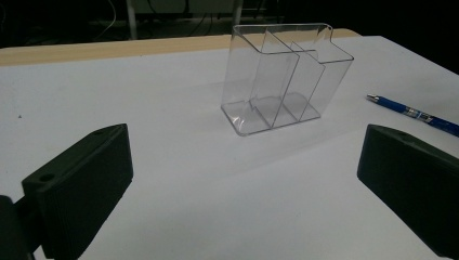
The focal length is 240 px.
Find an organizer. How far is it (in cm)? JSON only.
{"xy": [287, 67], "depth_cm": 21.8}
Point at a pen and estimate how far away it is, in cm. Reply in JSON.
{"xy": [441, 124], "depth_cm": 32.9}
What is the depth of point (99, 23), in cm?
166.7
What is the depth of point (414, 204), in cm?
7.4
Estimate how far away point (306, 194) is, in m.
0.22
